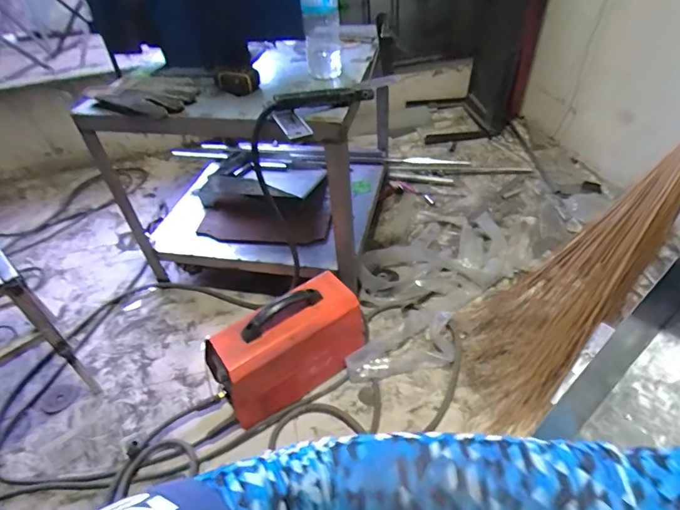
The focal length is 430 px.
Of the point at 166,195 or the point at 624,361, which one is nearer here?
the point at 624,361

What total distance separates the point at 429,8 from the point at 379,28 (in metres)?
0.967

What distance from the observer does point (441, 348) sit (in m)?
1.032

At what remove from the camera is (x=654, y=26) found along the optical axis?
1161 mm

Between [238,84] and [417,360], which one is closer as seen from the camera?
[238,84]

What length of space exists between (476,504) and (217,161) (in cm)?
134.6

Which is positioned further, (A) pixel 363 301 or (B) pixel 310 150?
(B) pixel 310 150

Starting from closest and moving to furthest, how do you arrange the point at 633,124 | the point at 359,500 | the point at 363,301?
the point at 359,500 → the point at 363,301 → the point at 633,124

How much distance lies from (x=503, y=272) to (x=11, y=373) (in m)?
1.288

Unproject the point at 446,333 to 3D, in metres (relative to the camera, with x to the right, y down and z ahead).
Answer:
(0.263, 0.192, 1.052)

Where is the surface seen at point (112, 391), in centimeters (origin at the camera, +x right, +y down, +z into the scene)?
(-54.5, 32.8, 102.2)

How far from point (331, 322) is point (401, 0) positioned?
1.459 metres

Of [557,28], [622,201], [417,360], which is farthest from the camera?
[557,28]

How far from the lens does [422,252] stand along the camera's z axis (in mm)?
1239

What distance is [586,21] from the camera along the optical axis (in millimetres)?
1326

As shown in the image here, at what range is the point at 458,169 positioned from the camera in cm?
154.9

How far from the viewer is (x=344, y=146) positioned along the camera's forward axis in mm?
858

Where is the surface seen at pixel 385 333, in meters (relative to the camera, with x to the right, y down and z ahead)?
(0.114, 0.195, 1.069)

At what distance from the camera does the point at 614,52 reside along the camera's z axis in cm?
126.7

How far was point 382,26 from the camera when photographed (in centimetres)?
100.6

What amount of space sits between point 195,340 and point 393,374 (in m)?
0.516

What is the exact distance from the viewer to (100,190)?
1.595 meters

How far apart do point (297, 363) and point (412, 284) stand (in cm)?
41.6
